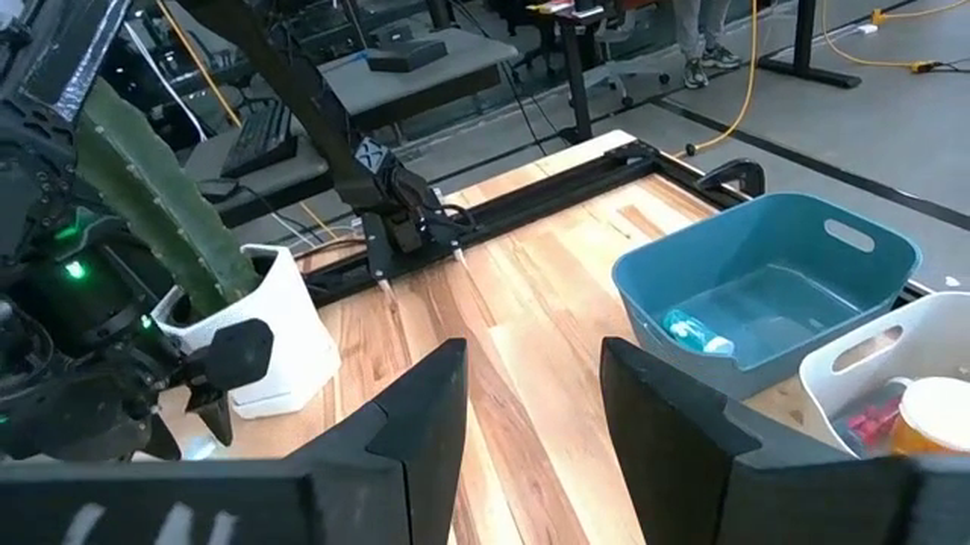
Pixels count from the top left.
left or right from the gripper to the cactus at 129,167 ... left
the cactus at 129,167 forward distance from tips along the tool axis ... 0.31 metres
